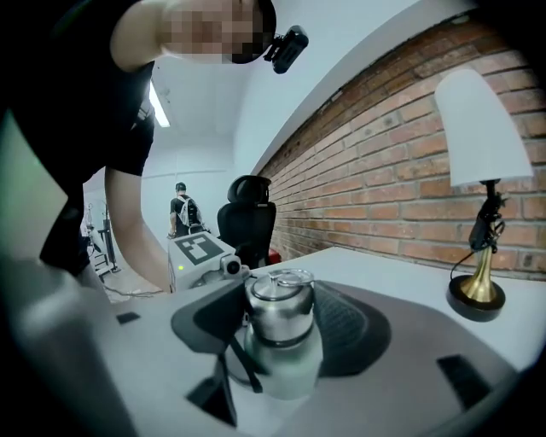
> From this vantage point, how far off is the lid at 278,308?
7.7 centimetres or so.
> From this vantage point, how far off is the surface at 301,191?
82.1 centimetres or so.
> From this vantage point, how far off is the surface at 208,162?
300.1 centimetres or so.
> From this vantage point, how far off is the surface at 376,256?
39.5 centimetres or so.
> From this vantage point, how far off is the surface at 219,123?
239.1 centimetres or so.
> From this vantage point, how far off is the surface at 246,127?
143.3 centimetres or so.
